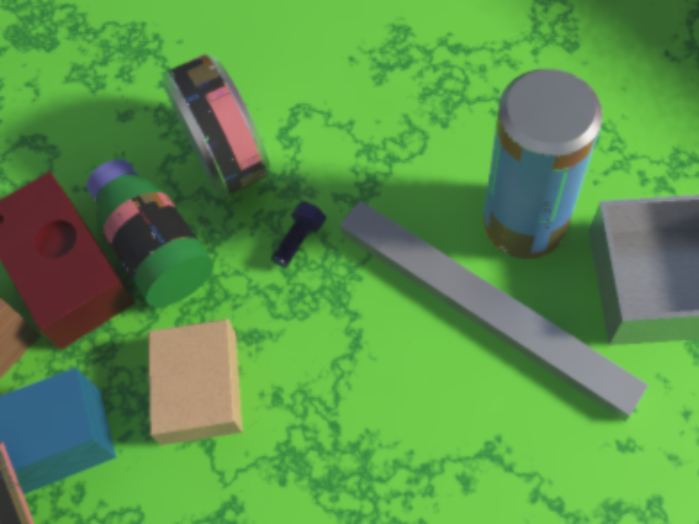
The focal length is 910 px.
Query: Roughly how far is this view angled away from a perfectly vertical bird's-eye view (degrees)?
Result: about 24°
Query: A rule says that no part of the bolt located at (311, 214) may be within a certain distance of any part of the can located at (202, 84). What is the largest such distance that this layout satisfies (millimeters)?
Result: about 26 millimeters
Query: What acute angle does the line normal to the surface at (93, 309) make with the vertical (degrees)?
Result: about 89°
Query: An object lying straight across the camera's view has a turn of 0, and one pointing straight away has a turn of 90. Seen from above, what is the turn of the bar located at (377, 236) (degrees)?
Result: about 37°
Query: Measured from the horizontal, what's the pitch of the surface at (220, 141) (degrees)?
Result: about 48°
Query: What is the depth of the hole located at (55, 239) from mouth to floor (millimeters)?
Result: about 7 millimeters
